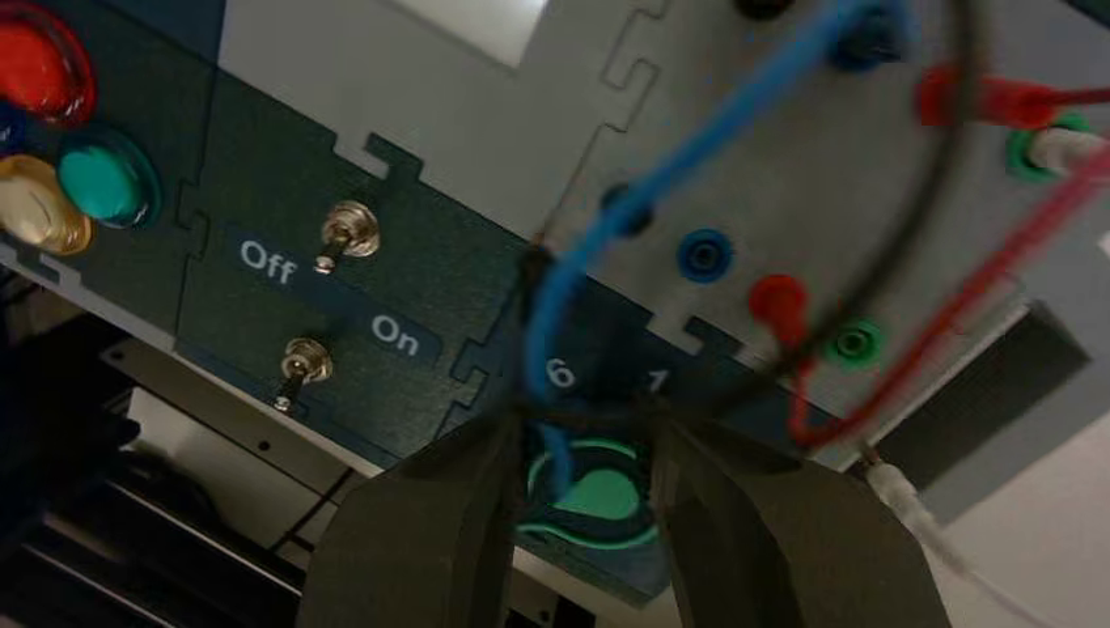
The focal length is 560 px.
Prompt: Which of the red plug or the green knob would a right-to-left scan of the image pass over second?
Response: The green knob

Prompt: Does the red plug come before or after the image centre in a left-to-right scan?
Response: After

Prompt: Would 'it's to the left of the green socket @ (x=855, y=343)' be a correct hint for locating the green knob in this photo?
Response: Yes

